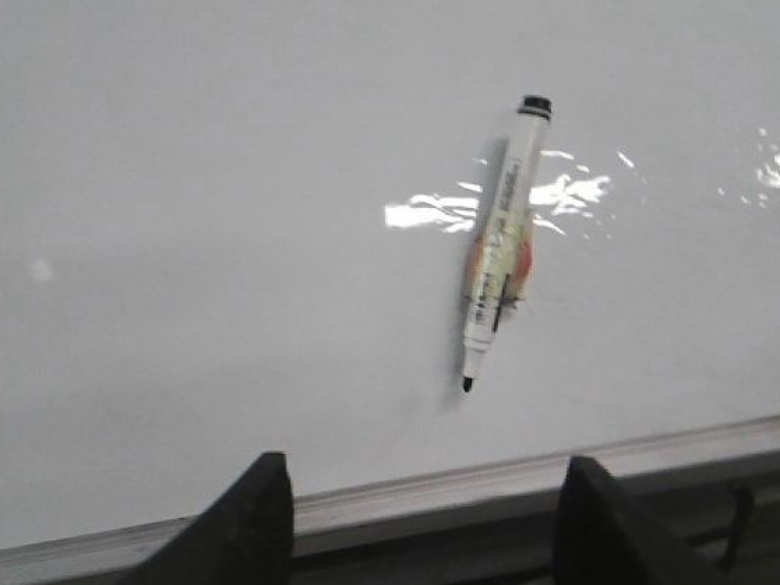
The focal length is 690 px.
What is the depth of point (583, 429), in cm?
34.7
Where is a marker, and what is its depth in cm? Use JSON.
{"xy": [500, 264], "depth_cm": 30.6}
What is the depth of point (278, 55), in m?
0.311
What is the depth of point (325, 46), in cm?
31.3
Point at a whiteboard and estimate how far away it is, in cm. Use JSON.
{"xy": [229, 189], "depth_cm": 31.4}
